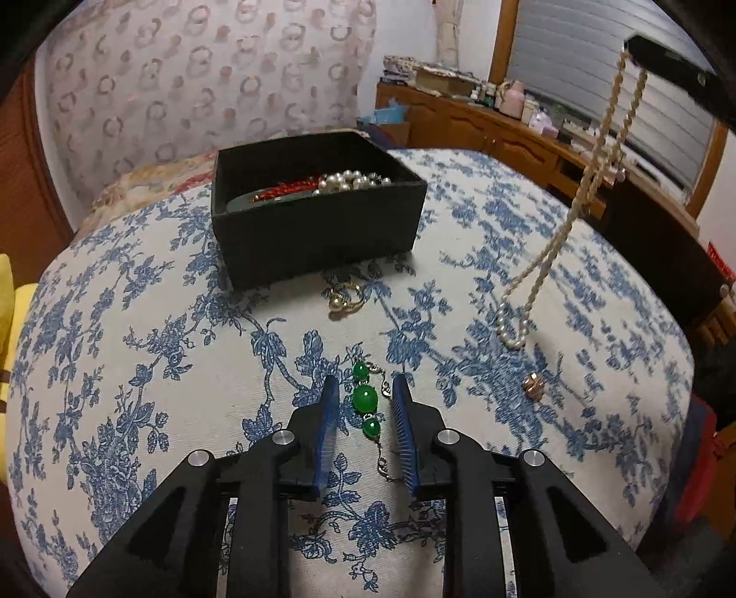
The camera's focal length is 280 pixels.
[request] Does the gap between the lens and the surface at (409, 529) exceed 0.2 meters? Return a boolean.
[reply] false
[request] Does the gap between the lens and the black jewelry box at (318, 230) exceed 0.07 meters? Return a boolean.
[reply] true
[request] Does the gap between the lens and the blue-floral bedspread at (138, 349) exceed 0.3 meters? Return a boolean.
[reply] false
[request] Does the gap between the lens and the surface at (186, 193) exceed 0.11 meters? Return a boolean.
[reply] true
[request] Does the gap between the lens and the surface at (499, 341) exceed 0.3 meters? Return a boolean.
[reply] false
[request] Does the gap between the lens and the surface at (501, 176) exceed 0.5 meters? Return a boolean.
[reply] false
